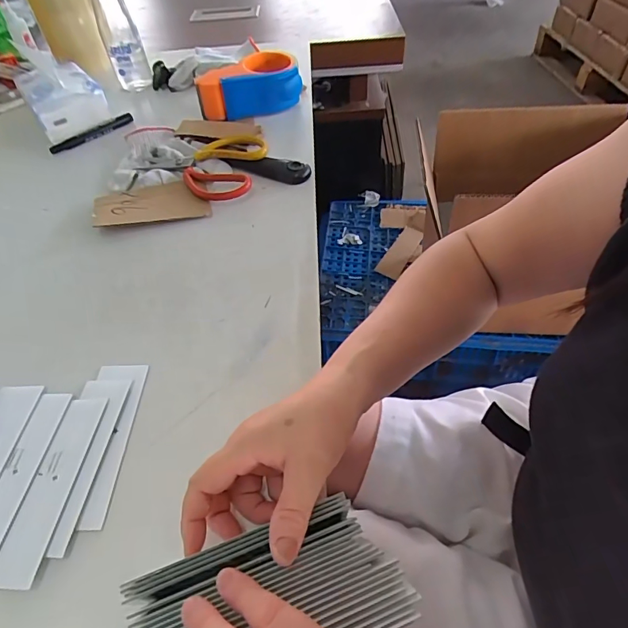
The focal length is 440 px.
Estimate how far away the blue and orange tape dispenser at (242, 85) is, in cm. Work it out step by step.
Endpoints: (198, 99), (301, 76)
True span ≈ 16.2 cm
Span in pixels = √((301 − 198)² + (99 − 76)²) = 106 px
Distance from the camera = focal length × true span / span in pixels = 440 × 16.2 / 106 = 67.2 cm
